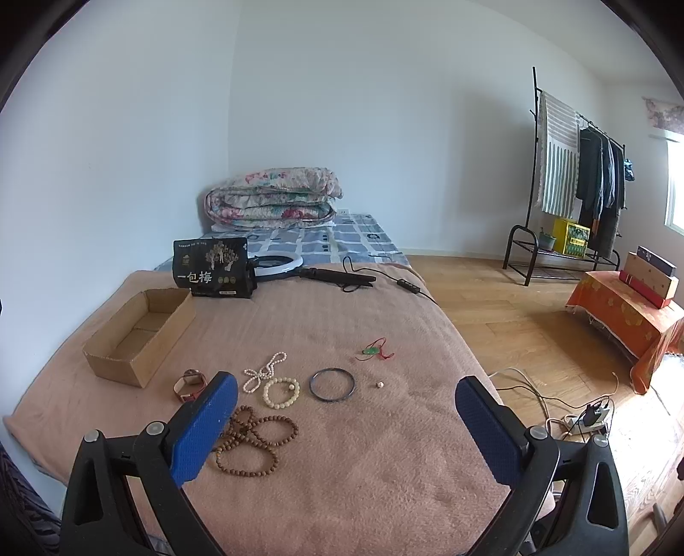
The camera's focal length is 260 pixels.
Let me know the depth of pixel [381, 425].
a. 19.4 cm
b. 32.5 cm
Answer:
b
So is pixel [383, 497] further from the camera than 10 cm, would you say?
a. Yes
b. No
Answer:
a
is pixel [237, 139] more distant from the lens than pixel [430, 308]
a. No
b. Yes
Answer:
b
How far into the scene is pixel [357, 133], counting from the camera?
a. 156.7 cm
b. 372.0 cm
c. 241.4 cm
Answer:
a
